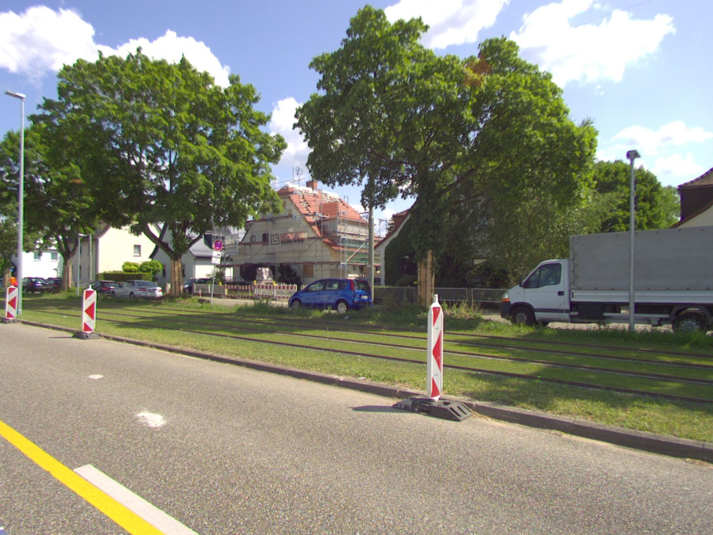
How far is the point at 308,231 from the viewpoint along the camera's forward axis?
38669mm

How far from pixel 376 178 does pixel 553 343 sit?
11.7 m

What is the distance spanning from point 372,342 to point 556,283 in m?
6.58

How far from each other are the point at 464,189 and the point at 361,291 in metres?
9.54

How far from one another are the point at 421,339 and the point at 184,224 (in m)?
21.1

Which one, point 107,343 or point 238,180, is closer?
point 107,343

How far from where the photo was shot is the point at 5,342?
9.82 m

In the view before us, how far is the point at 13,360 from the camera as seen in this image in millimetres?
7503

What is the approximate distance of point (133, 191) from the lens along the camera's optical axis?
24878 mm

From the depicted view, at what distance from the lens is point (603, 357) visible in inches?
363

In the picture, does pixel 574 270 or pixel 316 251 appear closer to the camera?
pixel 574 270

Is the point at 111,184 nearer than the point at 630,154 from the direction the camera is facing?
No

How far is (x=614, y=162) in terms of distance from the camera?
43381mm

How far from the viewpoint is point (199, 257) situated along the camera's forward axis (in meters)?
48.7

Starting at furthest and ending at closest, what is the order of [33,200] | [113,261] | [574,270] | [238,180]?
[113,261], [33,200], [238,180], [574,270]

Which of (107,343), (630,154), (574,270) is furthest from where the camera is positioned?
(574,270)

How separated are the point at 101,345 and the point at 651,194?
144 feet

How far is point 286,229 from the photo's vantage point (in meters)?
40.2

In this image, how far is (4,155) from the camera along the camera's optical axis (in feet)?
106

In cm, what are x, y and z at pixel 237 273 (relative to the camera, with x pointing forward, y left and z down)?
(4420, 1180, 55)

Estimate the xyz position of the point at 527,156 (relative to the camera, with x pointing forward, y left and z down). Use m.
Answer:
(13.82, -4.96, -3.16)

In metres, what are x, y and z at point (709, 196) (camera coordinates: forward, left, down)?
(24.67, -17.79, -3.49)

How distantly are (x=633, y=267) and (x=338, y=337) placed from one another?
756cm
